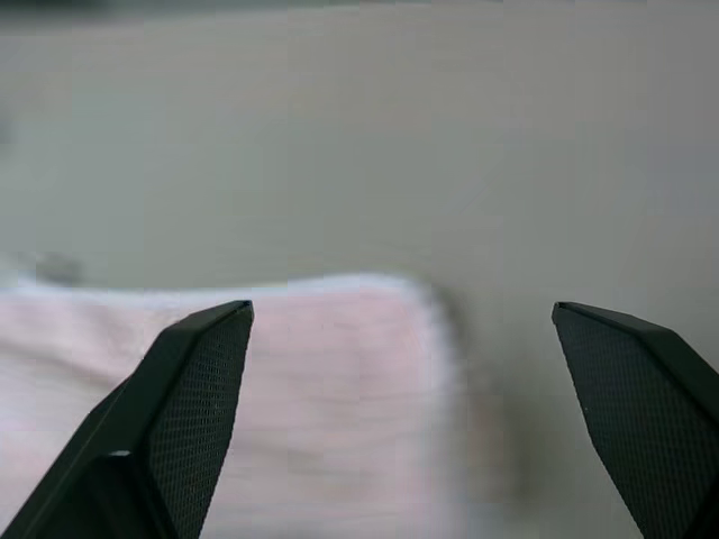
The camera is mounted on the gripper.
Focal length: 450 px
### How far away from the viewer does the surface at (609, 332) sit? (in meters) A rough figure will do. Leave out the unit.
0.08

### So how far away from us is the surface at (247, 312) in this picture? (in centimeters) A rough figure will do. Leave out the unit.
10

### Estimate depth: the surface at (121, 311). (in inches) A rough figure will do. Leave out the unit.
9

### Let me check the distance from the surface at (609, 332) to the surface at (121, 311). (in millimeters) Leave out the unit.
223

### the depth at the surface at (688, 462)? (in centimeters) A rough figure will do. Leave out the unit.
6

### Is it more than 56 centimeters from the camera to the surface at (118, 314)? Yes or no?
No.

